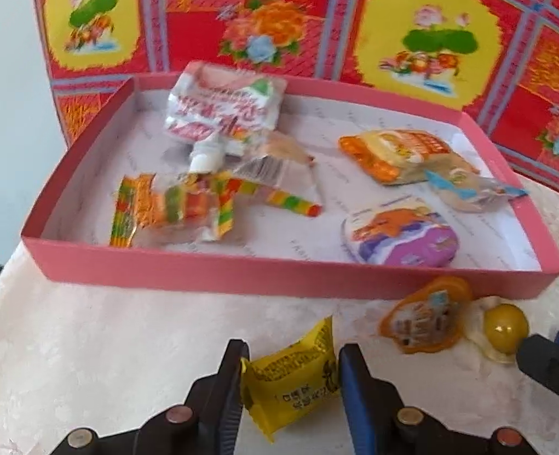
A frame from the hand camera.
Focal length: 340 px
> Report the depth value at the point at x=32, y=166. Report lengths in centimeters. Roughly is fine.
36 cm
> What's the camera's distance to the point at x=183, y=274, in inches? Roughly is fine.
5 in
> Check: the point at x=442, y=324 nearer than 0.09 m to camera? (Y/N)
N
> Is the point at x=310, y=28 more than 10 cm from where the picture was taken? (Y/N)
Y
